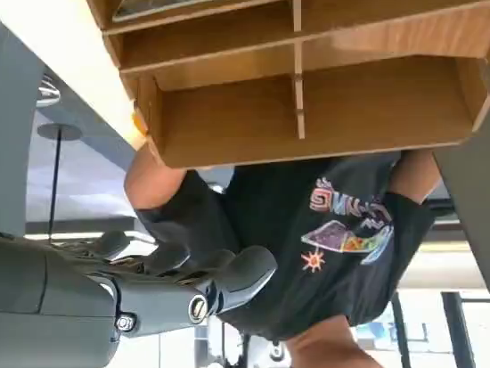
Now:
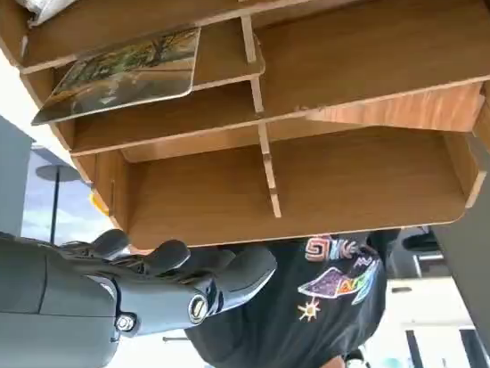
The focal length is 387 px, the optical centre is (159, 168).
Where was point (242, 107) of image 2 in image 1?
[282, 28]
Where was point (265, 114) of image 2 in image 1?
[303, 33]
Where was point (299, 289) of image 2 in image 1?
[303, 238]
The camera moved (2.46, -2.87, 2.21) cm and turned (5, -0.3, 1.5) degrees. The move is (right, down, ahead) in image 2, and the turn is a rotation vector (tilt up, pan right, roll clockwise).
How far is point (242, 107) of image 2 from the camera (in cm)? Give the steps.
Match in image 1: (282, 28)
Lens distortion: small
With the camera's turn undone = (282, 28) rotated by (-5, 0.3, -1.5) degrees = (278, 62)
Parallax in y = 62 − 107 = -45 px
Pixels from centre = 62 − 168 = -106 px
Depth = (focal length × move down − pixels from centre × move ahead) / parallax = (387 × (-2.87) − (-106) × 2.21) / (-45) = (-1110.69 − (-234.26)) / (-45) = -876.43 / (-45) = 19.5 cm
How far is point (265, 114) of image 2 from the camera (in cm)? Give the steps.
Match in image 1: (303, 33)
Lens distortion: small
With the camera's turn undone = (303, 33) rotated by (-5, 0.3, -1.5) degrees = (298, 66)
Parallax in y = 66 − 114 = -48 px
Pixels from centre = 66 − 168 = -102 px
Depth = (focal length × move down − pixels from centre × move ahead) / parallax = (387 × (-2.87) − (-102) × 2.21) / (-48) = (-1110.69 − (-225.42)) / (-48) = -885.27 / (-48) = 18.4 cm
